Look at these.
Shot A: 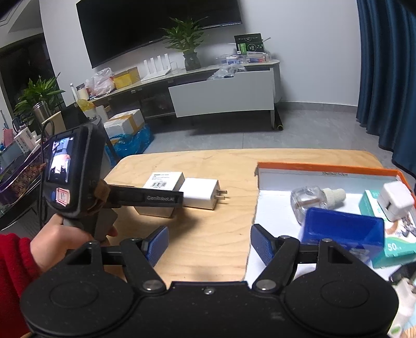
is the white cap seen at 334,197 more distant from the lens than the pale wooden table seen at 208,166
no

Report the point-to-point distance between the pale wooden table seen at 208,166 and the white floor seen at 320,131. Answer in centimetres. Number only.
109

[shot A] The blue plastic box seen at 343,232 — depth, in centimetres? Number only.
15

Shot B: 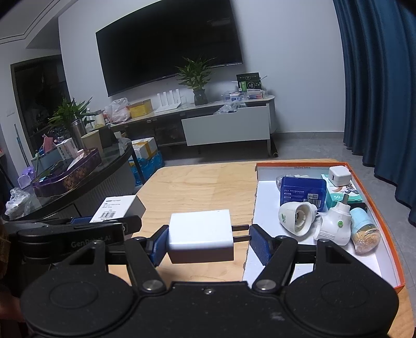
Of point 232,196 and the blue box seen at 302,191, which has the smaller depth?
blue box seen at 302,191

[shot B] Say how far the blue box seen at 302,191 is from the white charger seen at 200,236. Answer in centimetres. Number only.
27

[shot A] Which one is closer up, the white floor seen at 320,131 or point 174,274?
point 174,274

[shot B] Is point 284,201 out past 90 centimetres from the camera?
no

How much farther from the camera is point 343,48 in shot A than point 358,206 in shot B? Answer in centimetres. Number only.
63

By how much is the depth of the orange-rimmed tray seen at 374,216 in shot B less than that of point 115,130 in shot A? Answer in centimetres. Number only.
88

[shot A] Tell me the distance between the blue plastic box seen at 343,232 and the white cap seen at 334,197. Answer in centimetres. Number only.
7

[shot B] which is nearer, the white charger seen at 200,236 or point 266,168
white charger seen at 200,236

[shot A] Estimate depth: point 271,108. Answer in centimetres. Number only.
100

